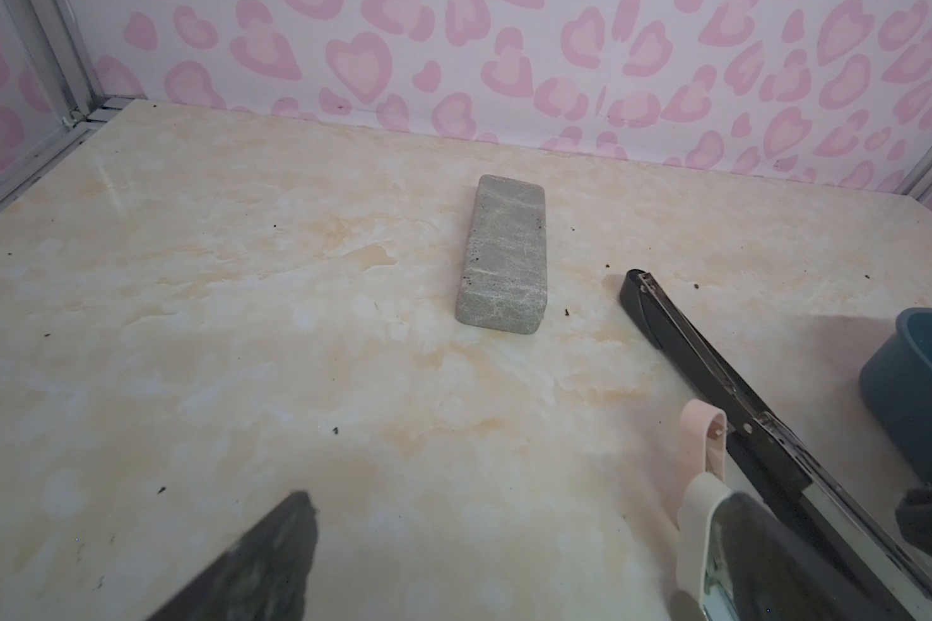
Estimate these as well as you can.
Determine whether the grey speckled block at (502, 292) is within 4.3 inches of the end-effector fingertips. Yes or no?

no

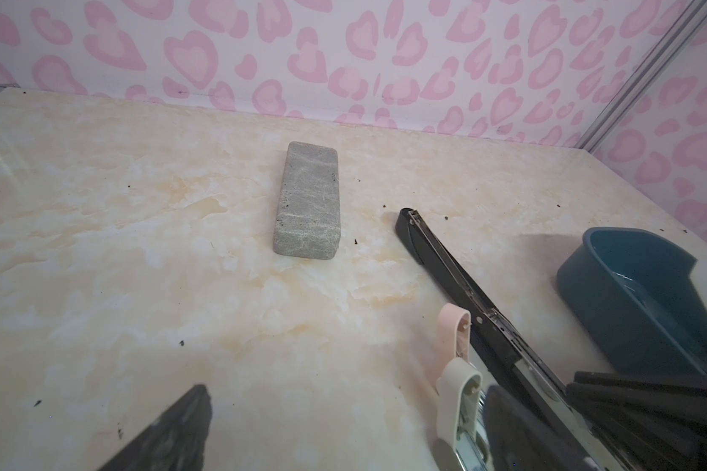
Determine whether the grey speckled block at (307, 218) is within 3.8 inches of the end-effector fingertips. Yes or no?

no

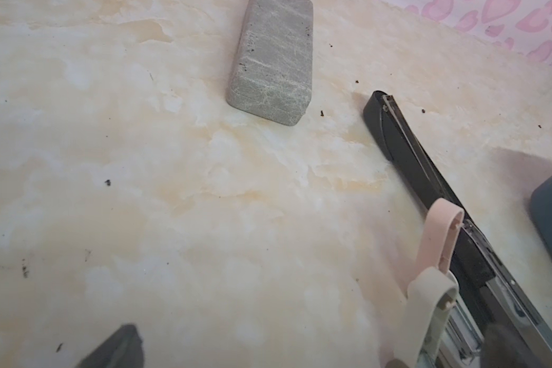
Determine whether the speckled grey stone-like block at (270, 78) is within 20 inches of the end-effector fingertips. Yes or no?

yes

